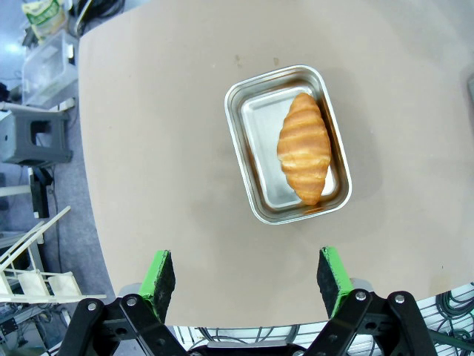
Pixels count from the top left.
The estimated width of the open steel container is 5.1 inches.
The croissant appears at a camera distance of 12.7 inches.
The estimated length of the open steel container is 7.5 inches.
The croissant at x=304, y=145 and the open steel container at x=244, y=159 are 3.0 inches apart.
